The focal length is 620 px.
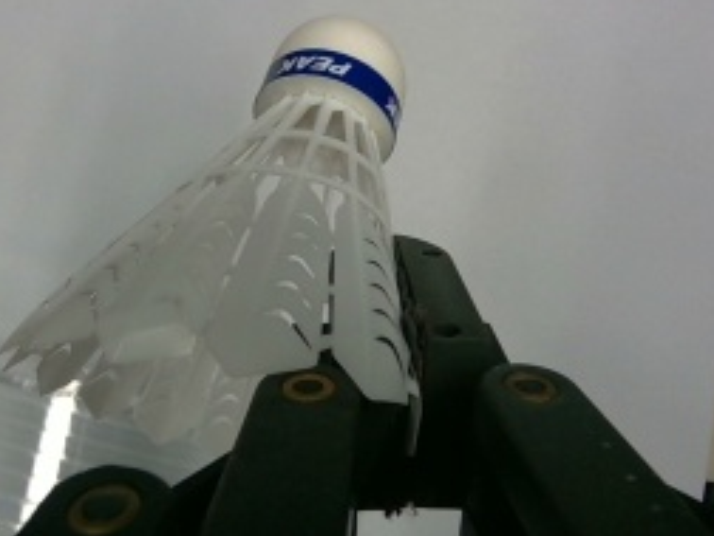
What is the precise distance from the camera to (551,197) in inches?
11.34

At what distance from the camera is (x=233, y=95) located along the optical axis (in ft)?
0.930

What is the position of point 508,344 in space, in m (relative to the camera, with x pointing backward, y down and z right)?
(-0.279, 0.034, 0.068)

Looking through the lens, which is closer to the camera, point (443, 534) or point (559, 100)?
point (443, 534)

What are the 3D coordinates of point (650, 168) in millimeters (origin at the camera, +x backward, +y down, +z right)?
(-293, -46, 136)

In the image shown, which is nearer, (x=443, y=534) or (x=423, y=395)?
(x=423, y=395)

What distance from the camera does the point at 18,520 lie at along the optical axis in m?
0.255

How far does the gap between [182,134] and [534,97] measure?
0.540 feet

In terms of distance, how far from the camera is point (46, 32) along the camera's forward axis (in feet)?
0.919

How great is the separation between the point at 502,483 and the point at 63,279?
249 mm

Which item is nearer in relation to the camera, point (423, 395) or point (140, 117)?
point (423, 395)

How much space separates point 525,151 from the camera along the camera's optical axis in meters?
0.290

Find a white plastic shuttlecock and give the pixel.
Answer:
(270, 250)

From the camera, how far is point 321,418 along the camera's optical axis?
0.070 m

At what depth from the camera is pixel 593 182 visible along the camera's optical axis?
0.290m

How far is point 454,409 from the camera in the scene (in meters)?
0.082

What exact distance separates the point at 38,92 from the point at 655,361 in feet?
1.010

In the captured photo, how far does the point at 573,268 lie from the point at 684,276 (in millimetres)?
51
